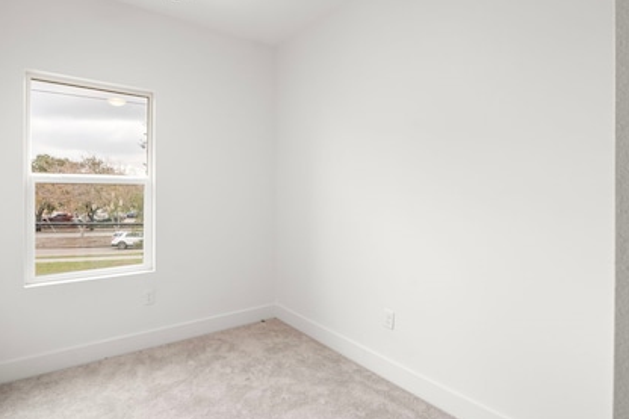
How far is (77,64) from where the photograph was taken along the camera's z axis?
2.39 m

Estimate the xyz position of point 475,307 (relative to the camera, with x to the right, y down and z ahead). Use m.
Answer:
(0.86, 0.54, 2.24)

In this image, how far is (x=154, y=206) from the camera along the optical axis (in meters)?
2.86

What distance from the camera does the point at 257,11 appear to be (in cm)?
285

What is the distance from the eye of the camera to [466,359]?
228cm

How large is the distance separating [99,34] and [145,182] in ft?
3.85

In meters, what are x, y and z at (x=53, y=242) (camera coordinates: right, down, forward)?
(-1.94, 0.25, 2.47)

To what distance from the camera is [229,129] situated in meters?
3.27

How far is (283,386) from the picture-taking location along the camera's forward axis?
2452mm

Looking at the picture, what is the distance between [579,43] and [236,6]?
2.17 m

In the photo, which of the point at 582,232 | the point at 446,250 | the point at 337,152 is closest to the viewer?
the point at 582,232

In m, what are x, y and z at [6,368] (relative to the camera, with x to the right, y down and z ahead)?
(-2.04, 1.05, 2.18)

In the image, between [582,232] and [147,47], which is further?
[147,47]

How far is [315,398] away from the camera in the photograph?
7.72 feet

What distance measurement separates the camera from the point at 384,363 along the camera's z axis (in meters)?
2.68

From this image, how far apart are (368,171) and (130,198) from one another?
1899 mm

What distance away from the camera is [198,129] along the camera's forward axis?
10.1 feet

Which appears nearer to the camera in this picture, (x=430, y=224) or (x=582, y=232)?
(x=582, y=232)

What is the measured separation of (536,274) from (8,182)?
3.14 m

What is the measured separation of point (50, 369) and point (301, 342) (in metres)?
1.88

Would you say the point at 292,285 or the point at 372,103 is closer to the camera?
the point at 372,103

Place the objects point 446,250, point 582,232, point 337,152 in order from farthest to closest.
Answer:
point 337,152, point 446,250, point 582,232

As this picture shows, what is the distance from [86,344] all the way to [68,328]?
18 cm
